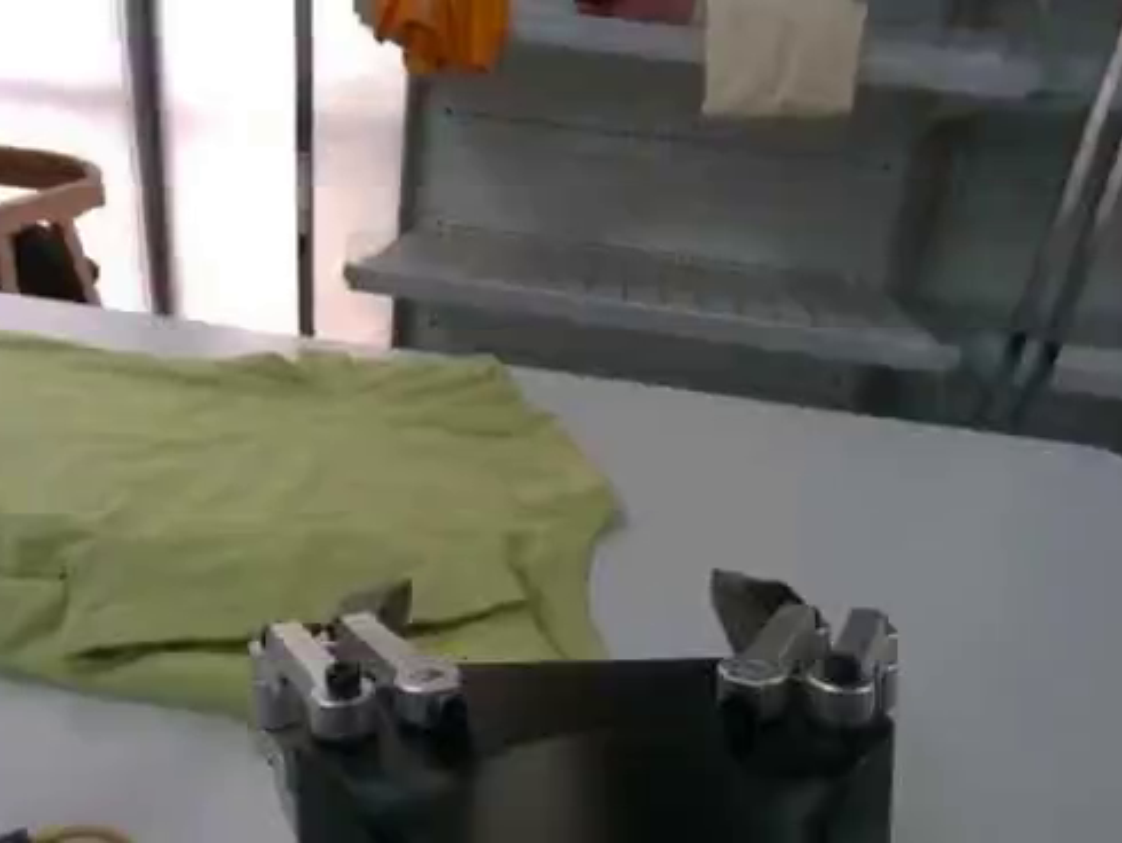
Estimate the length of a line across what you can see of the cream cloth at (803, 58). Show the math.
Real size ~ 18.7 cm
Opposite edges: (706, 58), (857, 58)
Size in the image = 857 - 706 = 151 px
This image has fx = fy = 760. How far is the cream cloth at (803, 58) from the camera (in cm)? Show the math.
Depth = focal length * real size / size in the image = 760 * 18.7 / 151 = 94.1 cm
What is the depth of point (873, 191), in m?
1.327
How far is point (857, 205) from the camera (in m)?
1.341
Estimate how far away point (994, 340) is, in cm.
101.6
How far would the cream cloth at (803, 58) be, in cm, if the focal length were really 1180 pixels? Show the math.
Depth = focal length * real size / size in the image = 1180 * 18.7 / 151 = 146.1 cm
